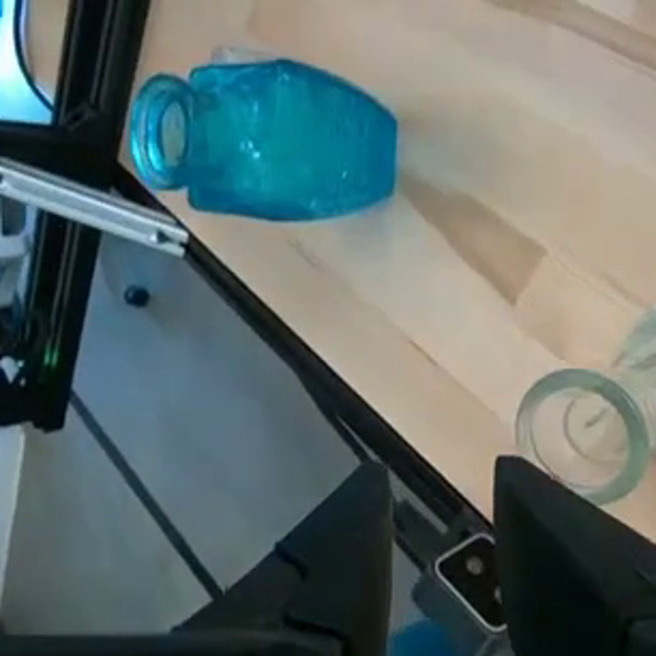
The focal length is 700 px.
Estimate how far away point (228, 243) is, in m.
0.47
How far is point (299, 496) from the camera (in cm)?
175.4
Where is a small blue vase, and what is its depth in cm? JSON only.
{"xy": [264, 133], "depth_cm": 29.1}
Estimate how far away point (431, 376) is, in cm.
37.4
